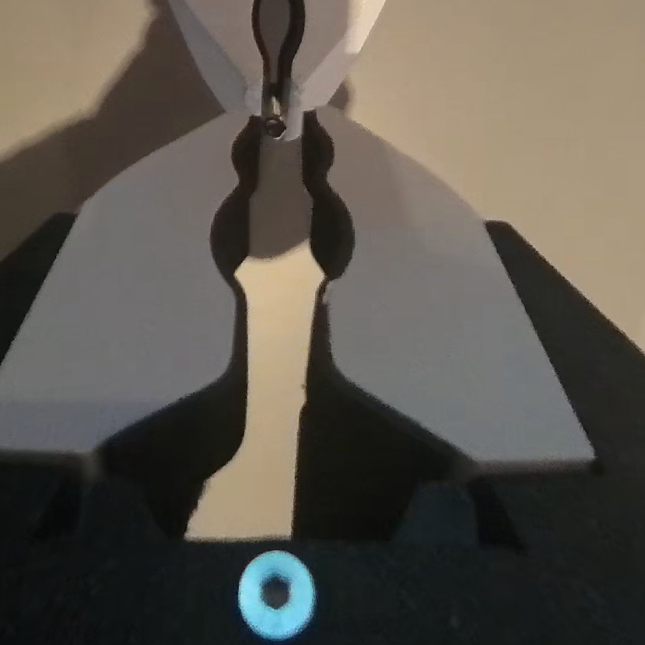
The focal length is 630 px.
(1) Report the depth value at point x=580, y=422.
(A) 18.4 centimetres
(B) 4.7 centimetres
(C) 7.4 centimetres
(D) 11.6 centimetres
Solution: C
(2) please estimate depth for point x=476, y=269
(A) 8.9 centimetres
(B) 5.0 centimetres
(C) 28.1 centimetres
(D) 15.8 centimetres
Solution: A
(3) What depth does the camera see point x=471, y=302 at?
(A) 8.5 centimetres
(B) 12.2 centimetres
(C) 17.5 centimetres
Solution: A
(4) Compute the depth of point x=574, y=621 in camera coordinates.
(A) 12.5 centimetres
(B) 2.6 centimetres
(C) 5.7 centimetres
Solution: C
